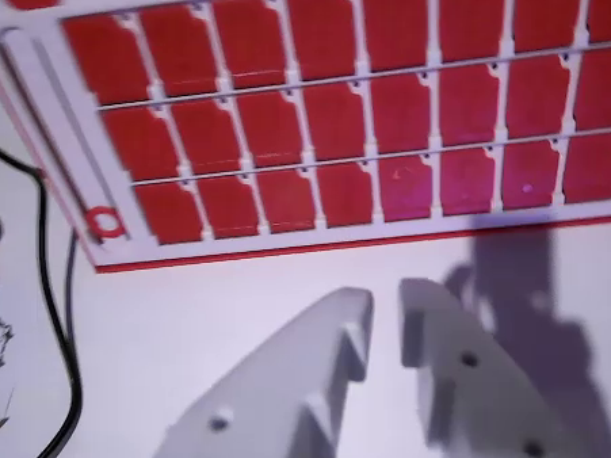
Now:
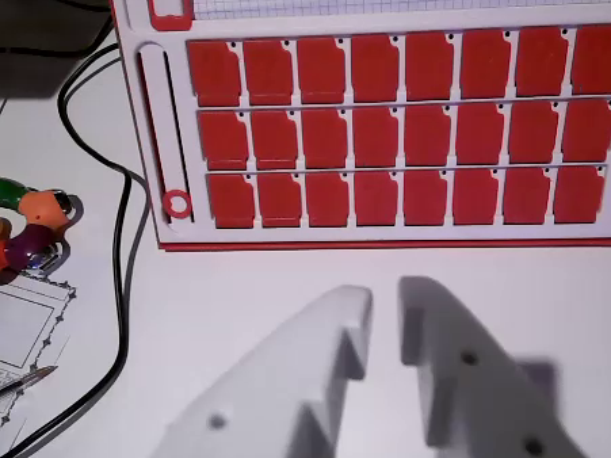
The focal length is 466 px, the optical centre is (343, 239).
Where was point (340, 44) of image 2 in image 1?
[272, 2]
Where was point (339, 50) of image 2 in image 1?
[272, 12]
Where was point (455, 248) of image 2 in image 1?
[446, 240]
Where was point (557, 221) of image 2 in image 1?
[568, 201]
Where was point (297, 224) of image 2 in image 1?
[255, 231]
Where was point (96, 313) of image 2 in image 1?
[39, 354]
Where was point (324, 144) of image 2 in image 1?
[272, 136]
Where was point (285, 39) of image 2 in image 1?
[195, 3]
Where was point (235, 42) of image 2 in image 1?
[127, 14]
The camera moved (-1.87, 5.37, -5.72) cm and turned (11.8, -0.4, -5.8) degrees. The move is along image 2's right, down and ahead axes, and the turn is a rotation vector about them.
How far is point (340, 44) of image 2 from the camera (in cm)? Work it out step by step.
Same point in image 1: (272, 2)
Lens distortion: small
With the camera's turn undone = (272, 2) rotated by (-11.8, 0.4, 5.8) degrees = (298, 108)
Parallax in y = 108 - 44 = 64 px
Pixels from centre = 108 - 239 = -131 px
Depth = (focal length * move down - pixels from centre * move ahead) / parallax = (466 * 5.37 - (-131) * (-5.72)) / 64 = (2502.42 - 749.32) / 64 = 1753.1 / 64 = 27.4 cm
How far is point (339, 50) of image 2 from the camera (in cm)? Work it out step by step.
Same point in image 1: (272, 12)
Lens distortion: small
With the camera's turn undone = (272, 12) rotated by (-11.8, 0.4, 5.8) degrees = (297, 116)
Parallax in y = 116 - 50 = 66 px
Pixels from centre = 116 - 239 = -123 px
Depth = (focal length * move down - pixels from centre * move ahead) / parallax = (466 * 5.37 - (-123) * (-5.72)) / 66 = (2502.42 - 703.56) / 66 = 1798.86 / 66 = 27.3 cm
